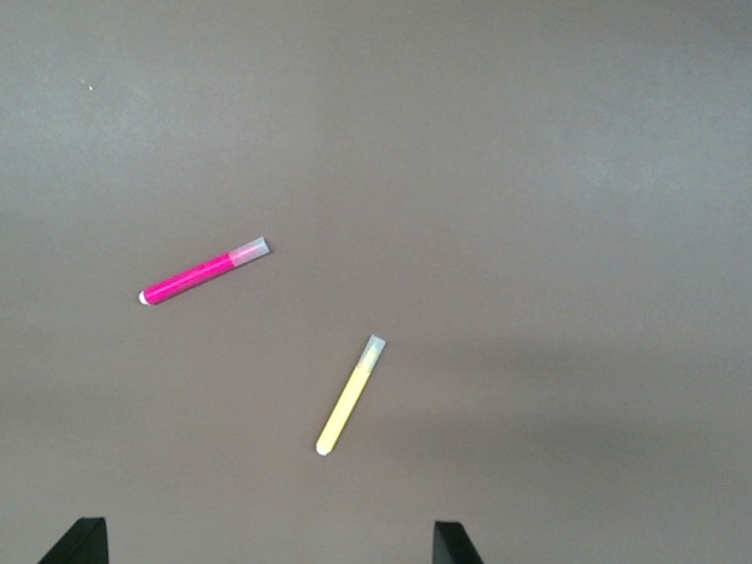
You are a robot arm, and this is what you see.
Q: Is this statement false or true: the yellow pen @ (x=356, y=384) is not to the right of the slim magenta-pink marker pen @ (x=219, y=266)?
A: False.
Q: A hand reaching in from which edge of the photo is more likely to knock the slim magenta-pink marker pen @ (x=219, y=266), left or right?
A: Left.
